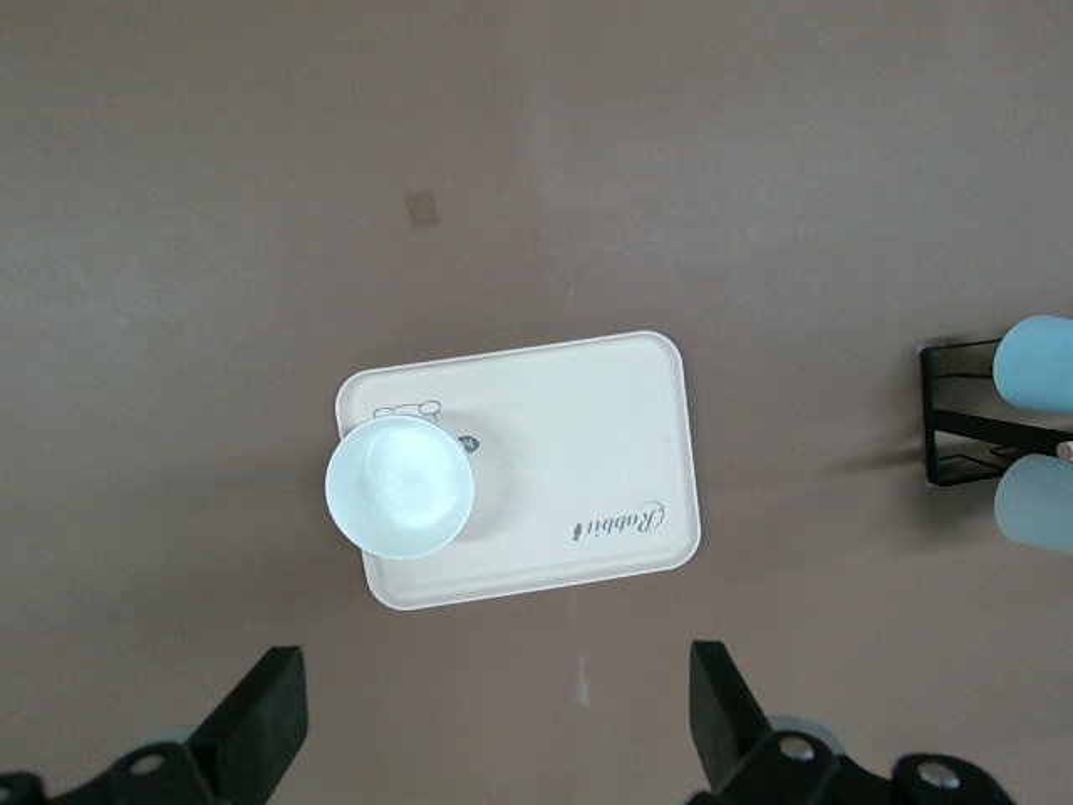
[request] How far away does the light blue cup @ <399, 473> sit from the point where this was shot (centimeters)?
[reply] 56.6
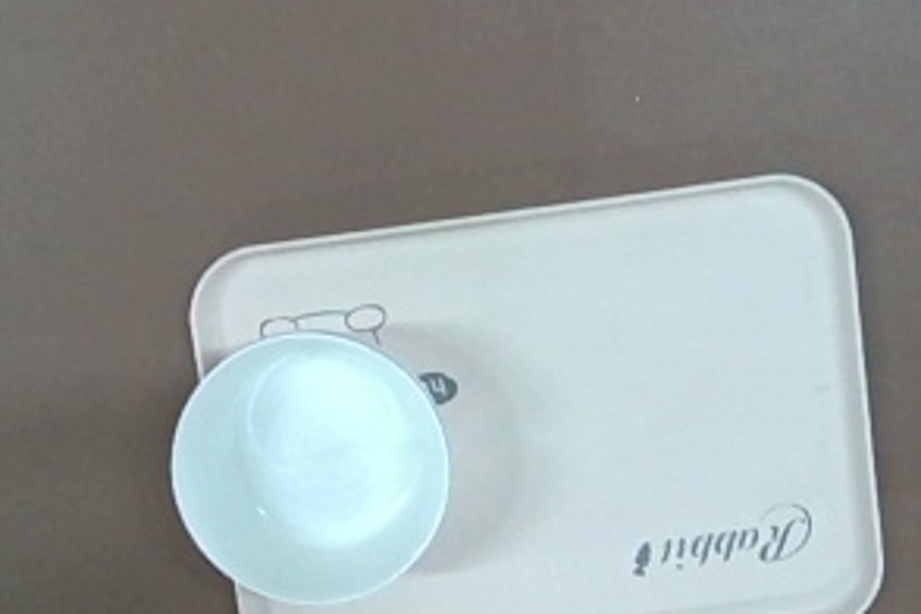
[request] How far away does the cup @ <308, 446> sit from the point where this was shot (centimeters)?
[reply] 56.1
